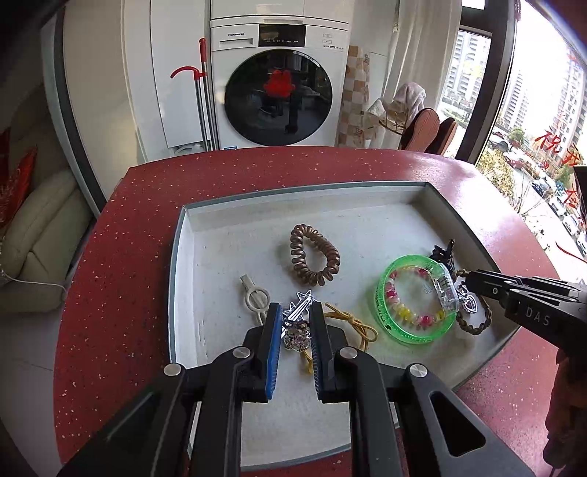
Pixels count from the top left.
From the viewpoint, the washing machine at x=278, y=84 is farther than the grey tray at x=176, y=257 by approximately 0.631 m.
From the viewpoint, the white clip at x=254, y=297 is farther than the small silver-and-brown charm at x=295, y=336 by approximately 0.023 m.
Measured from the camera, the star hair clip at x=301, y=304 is 0.165 m away.
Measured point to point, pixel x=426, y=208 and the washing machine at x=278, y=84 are 0.888 m apart.
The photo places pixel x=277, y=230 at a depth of 0.219 m.
